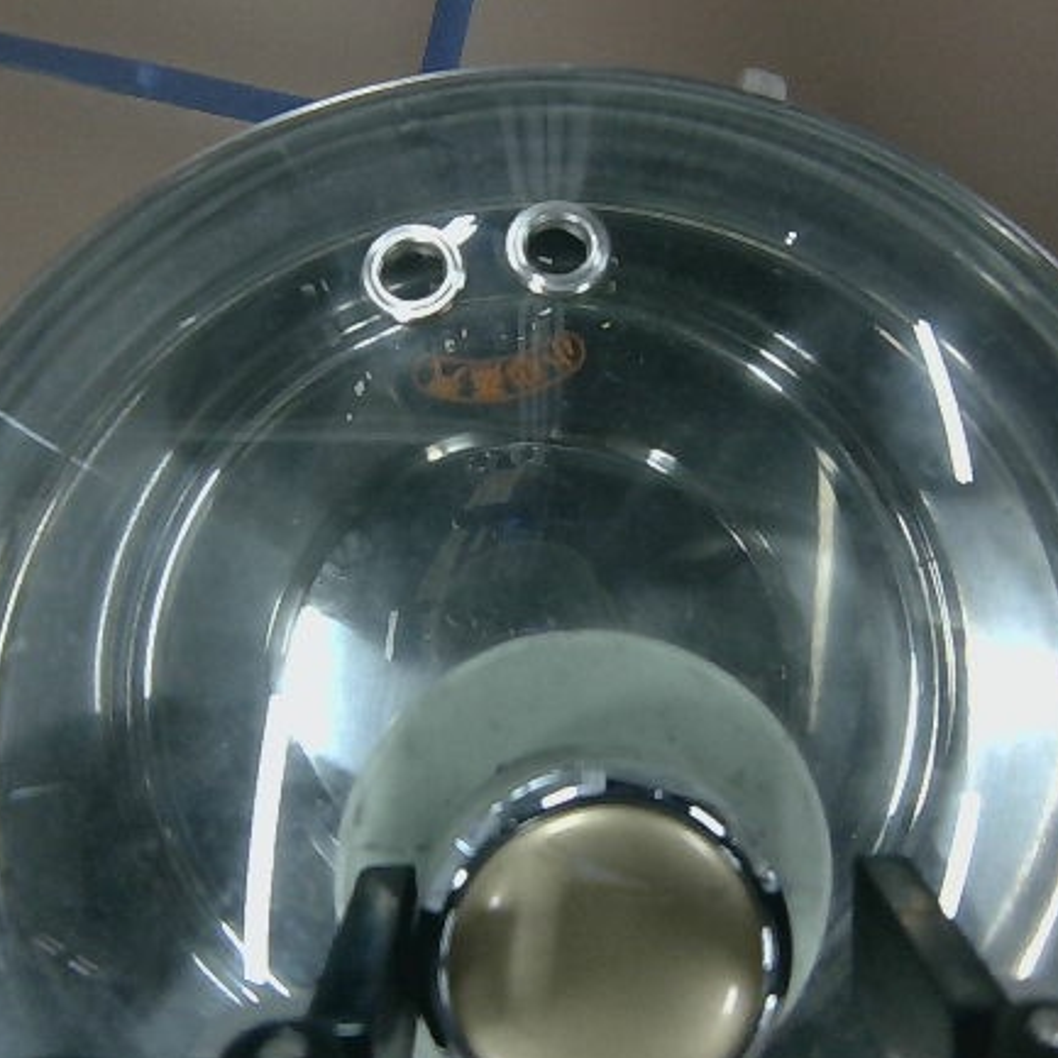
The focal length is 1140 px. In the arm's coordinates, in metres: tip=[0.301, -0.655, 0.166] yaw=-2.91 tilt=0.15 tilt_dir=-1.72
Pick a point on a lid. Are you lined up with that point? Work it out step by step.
Lid: pixel (670, 475)
Where the gripper would land: (635, 914)
Error right in the image ≈ 0.015 m
Error up in the image ≈ 0.064 m
Image right, in the arm's axes = (cos(yaw), sin(yaw)) = (cos(-2.91), sin(-2.91)) = (-0.973, -0.230)
Image up, in the arm's axes = (-sin(yaw), cos(yaw)) = (0.230, -0.973)
Move = error right * image right + error up * image up = 0.015 * (-0.973, -0.230) + 0.064 * (0.230, -0.973) = (0.000, -0.066) m
Target = tip + move = (0.301, -0.655) + (0.000, -0.066) = (0.301, -0.721) m
Distance to move = sqrt(0.000^2 + (-0.066)^2) = 0.066 m
Lined up (within 0.02 m)? 0.066 >= 0.02, so no
